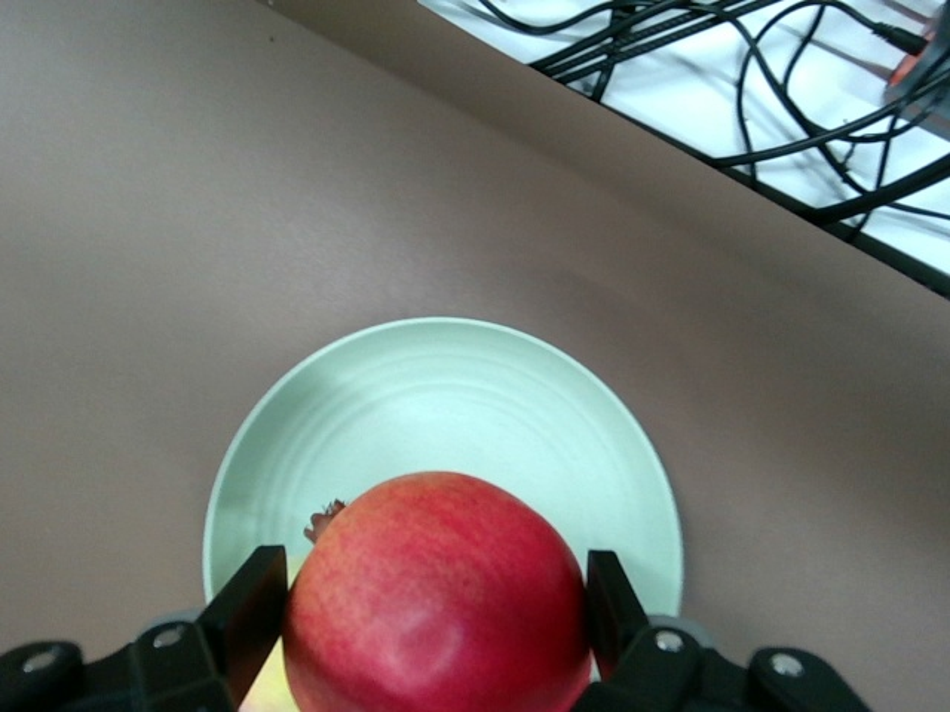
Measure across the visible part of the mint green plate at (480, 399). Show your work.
True span ≈ 21.2 cm
Edges: (228, 453), (662, 469)
Span in the image = √((662 - 228)² + (469 - 453)²) = 434 px
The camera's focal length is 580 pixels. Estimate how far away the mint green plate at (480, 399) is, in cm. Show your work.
Depth = focal length · true span / span in the image = 580 · 21.2 / 434 = 28.3 cm
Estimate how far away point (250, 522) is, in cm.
28.9
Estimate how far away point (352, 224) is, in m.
0.32
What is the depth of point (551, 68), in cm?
32.7
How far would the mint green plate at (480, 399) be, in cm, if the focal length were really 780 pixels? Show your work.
Depth = focal length · true span / span in the image = 780 · 21.2 / 434 = 38.1 cm
